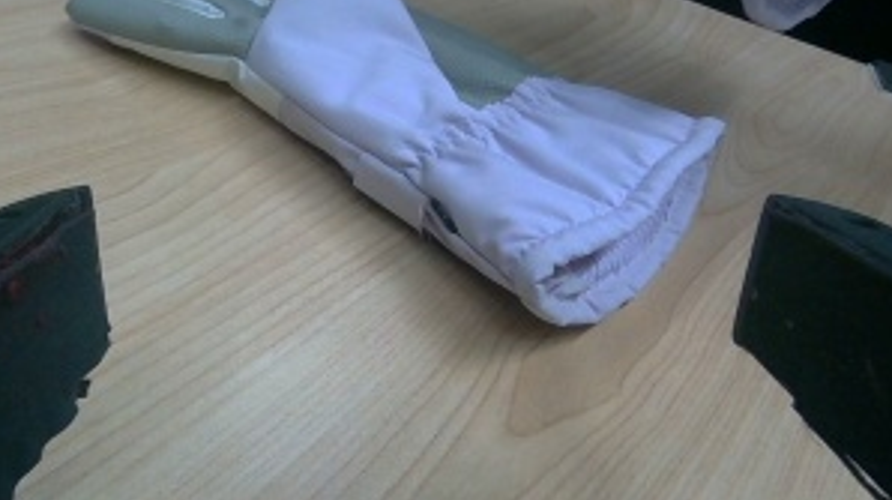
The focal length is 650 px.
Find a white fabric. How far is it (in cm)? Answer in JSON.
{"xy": [558, 172], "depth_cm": 18.2}
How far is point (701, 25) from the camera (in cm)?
38.9
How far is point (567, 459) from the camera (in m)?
0.144
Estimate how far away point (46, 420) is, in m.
0.073
